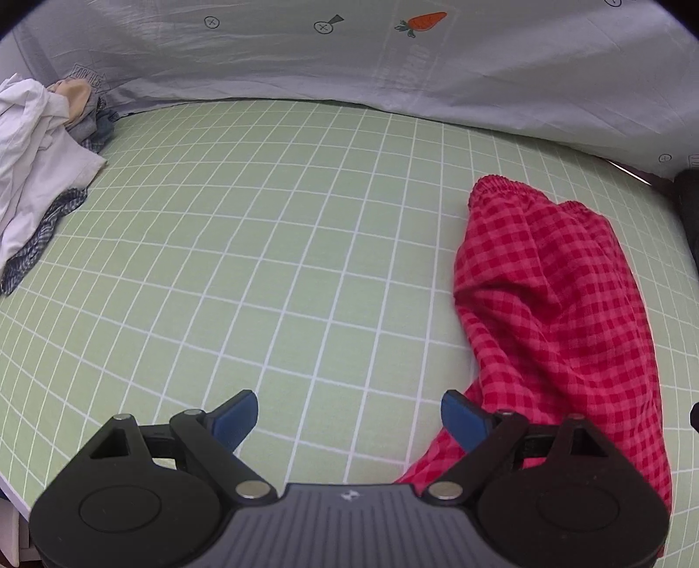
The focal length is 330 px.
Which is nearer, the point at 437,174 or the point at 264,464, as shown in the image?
the point at 264,464

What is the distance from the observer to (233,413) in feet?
0.355

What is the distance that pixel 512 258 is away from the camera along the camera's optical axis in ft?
0.719

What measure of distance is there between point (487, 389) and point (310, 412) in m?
0.124

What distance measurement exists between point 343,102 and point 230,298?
1.220 ft

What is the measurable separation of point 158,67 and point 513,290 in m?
0.704

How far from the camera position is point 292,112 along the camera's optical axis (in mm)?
419

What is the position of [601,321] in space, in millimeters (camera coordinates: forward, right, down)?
(192, 191, 6)

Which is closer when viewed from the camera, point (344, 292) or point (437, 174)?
point (344, 292)

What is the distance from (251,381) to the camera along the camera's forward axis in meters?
0.235

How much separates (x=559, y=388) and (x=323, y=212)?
0.866ft

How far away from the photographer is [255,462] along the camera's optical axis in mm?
207

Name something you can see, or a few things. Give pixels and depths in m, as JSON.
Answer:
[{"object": "green gridded worktop", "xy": [262, 262], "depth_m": 0.285}]

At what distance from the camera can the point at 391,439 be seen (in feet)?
0.702

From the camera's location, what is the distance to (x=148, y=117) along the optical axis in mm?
467

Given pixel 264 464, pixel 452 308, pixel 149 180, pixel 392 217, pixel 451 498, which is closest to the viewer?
pixel 451 498

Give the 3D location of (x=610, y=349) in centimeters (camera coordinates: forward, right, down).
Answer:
(18.6, 19.7, 2.7)

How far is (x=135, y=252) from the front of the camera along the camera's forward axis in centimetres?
29.7
